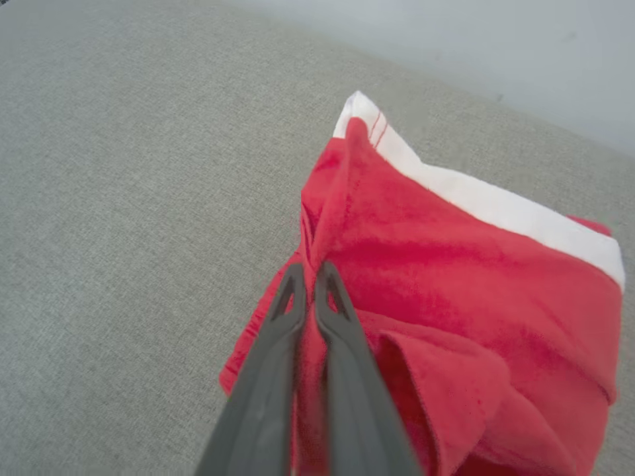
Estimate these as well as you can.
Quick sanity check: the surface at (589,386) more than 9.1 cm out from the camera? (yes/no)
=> Yes
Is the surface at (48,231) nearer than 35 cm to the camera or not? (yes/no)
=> Yes
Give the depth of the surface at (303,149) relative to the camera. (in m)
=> I'd say 0.227 m.
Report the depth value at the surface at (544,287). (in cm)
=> Close to 16.2 cm.
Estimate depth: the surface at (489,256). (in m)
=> The depth is 0.165 m.
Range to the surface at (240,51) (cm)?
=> Looks like 29.0 cm.
